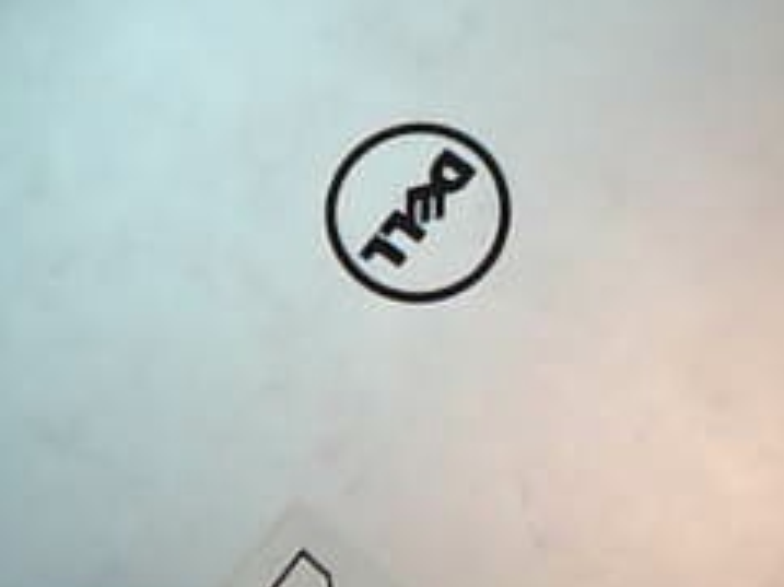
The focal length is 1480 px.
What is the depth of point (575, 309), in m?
0.314
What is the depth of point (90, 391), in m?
0.315
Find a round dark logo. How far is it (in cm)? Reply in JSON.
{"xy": [414, 204], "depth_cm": 32.1}
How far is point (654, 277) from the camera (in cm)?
31.5
